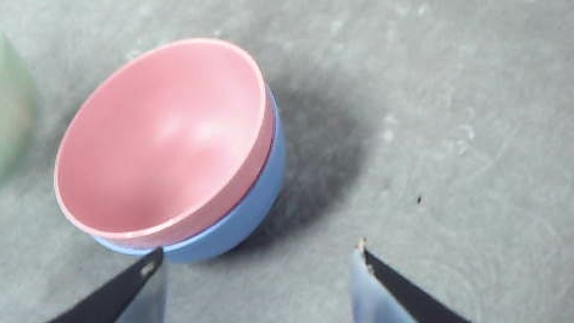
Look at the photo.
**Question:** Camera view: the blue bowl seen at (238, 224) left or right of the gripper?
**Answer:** left

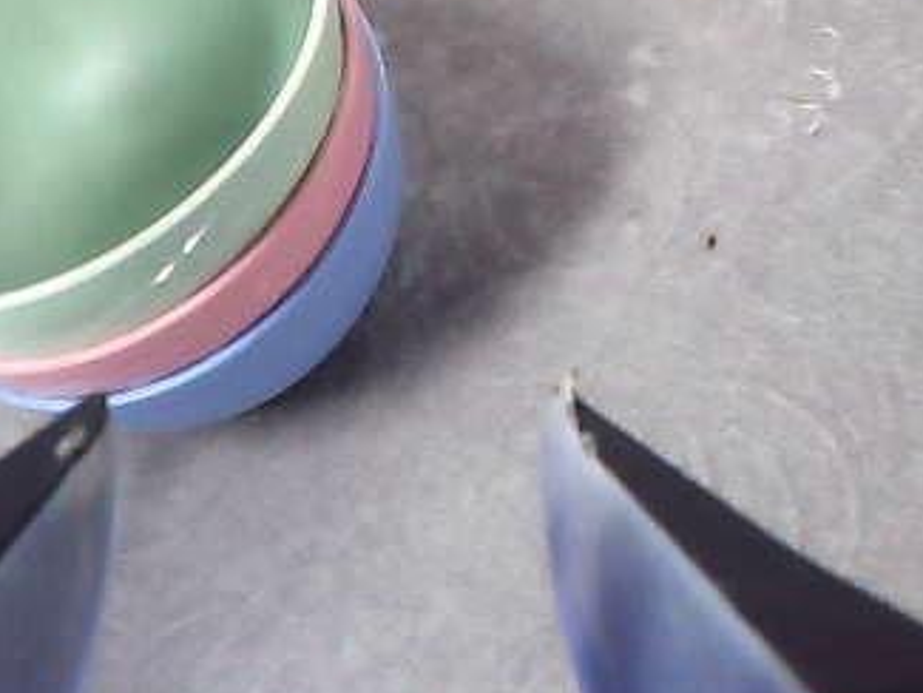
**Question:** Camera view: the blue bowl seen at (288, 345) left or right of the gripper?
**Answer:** left

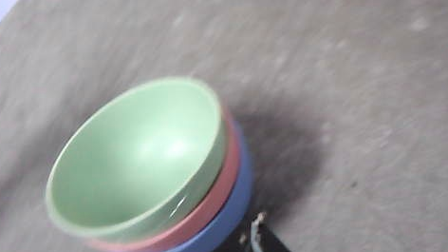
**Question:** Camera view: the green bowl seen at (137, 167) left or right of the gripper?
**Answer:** left

